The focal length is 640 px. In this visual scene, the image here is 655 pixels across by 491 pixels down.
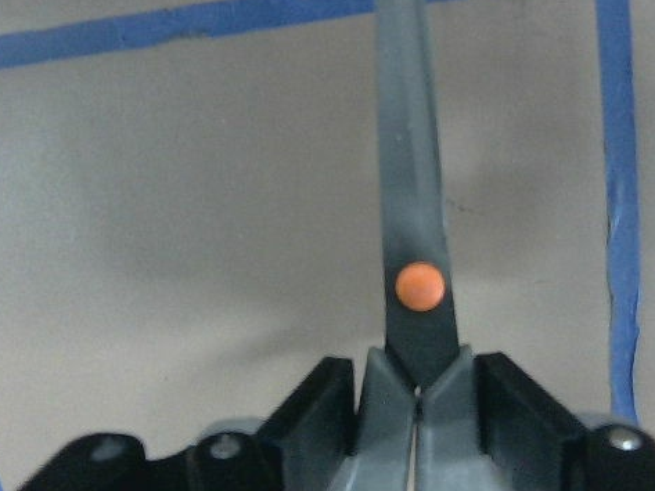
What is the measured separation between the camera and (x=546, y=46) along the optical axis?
19.2cm

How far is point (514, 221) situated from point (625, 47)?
0.063 metres

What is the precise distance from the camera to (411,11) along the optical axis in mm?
140

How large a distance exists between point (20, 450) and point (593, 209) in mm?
222

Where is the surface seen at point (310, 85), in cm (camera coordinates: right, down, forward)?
(-0.5, -5.1, 20.0)

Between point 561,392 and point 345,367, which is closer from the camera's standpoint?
point 345,367

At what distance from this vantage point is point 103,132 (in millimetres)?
210

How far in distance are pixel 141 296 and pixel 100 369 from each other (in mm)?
33

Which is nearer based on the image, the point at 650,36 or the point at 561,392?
the point at 650,36

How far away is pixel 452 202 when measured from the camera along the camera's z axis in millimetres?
205

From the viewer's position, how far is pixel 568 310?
0.692 feet

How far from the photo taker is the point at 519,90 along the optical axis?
19.6 centimetres

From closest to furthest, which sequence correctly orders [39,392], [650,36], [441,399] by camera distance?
[441,399] → [650,36] → [39,392]

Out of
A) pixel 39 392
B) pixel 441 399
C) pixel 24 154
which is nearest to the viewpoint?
pixel 441 399

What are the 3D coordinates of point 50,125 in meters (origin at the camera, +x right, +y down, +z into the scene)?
(-0.089, -0.039, 0.211)

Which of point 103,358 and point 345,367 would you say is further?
point 103,358

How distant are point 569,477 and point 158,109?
16.0 cm

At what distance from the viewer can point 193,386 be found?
0.232 metres

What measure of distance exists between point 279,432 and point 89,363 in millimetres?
144

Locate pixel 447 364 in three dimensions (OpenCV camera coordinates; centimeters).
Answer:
(2.7, 2.6, 14.2)

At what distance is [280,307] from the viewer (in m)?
0.220

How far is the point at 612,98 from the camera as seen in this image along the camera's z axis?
0.194 metres
